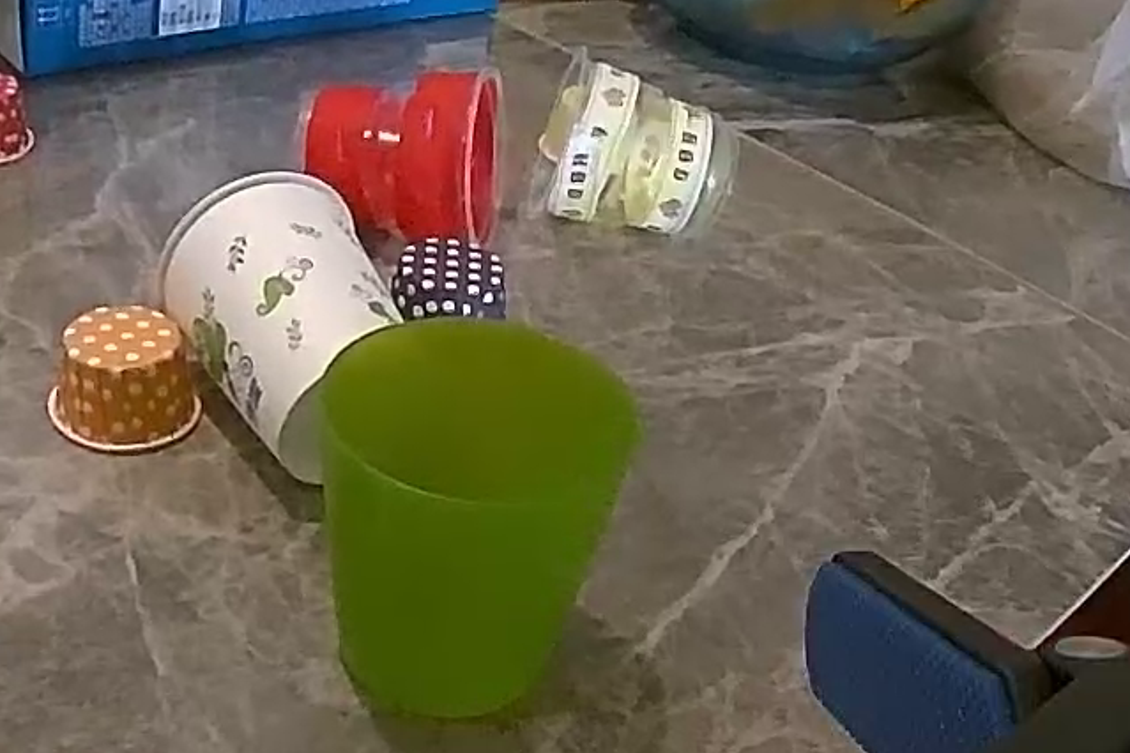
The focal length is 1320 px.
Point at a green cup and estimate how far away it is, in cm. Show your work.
Pixel: (476, 442)
Edges: (481, 320), (481, 714)
Span in the image = 714 - 320 = 394 px
Physical span: about 10.0 cm
Depth = focal length * physical span / span in the image = 1320 * 10.0 / 394 = 33.5 cm
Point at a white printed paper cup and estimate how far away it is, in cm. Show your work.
Pixel: (269, 281)
Edges: (213, 381), (365, 251)
Span in the image = sqrt((365 - 213)^2 + (381 - 251)^2) = 200 px
Physical span: about 6.1 cm
Depth = focal length * physical span / span in the image = 1320 * 6.1 / 200 = 40.3 cm
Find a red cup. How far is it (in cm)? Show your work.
Pixel: (407, 154)
Edges: (398, 234), (400, 89)
Span in the image = sqrt((400 - 398)^2 + (234 - 89)^2) = 145 px
Physical span: about 5.6 cm
Depth = focal length * physical span / span in the image = 1320 * 5.6 / 145 = 51.0 cm
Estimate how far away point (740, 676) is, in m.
0.345
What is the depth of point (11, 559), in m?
0.360
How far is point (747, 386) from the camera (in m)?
0.472
